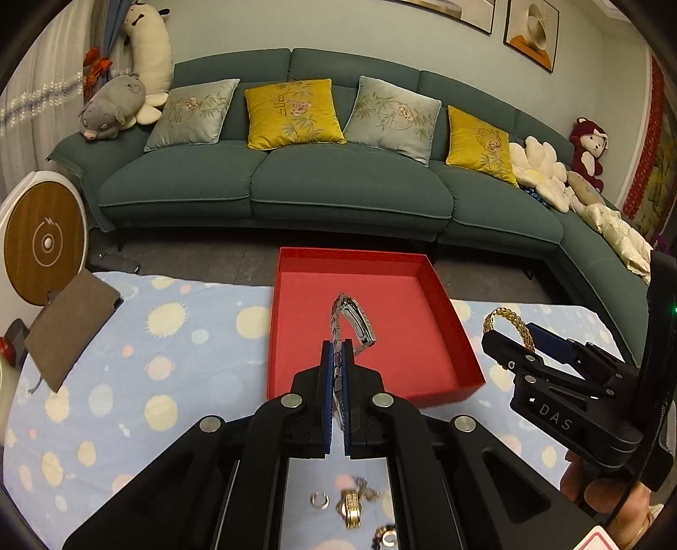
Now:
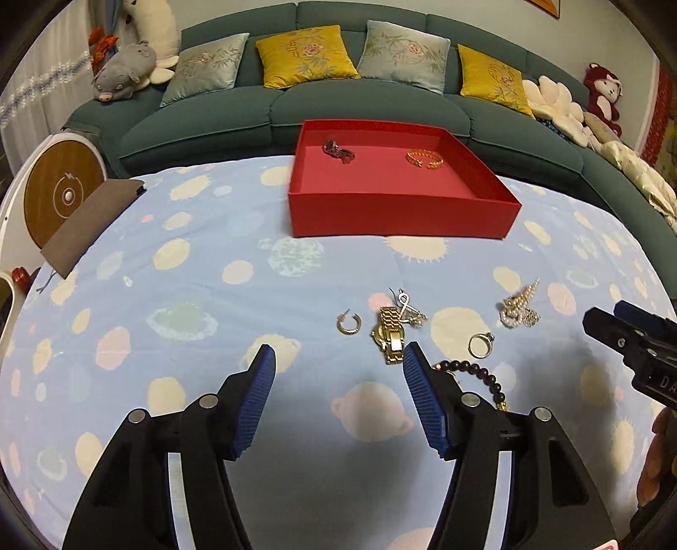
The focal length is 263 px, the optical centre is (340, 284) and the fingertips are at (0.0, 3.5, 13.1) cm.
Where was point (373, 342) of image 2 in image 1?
[337, 513]
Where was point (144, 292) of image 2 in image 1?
[144, 448]
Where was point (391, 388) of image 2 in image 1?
[350, 543]
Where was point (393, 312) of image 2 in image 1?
[353, 494]
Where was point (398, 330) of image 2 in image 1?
[357, 508]
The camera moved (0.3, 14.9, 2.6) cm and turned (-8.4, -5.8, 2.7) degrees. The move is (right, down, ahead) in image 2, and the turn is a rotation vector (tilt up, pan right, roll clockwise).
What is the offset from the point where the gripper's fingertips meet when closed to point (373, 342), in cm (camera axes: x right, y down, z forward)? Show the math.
Same point in image 1: (337, 513)
Lens distortion: too large to triangulate
Depth by eye ≈ 18.2 cm
Right of the camera = (x - centre x) * depth / focal length = (373 - 340) * 18.2 / 263 = 2.3 cm
Down from the camera = (y - centre y) * depth / focal length = (342 - 284) * 18.2 / 263 = 4.0 cm
Offset = (right, down, depth) - fingertips = (2.3, 4.0, 18.2) - (0.0, 3.5, 13.1) = (2.3, 0.5, 5.1) cm
If I closed now, would that point be between the fingertips? no
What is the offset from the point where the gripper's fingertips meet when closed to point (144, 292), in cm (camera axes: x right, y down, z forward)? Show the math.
Same point in image 1: (144, 448)
Lens distortion: too large to triangulate
Depth by eye ≈ 20.0 cm
Right of the camera ≈ -18.7 cm
Down from the camera ≈ 0.8 cm
Offset = (right, down, depth) - fingertips = (-18.7, 0.8, 20.0) - (0.0, 3.5, 13.1) = (-18.7, -2.7, 6.9) cm
If I closed now, would that point be between the fingertips? no
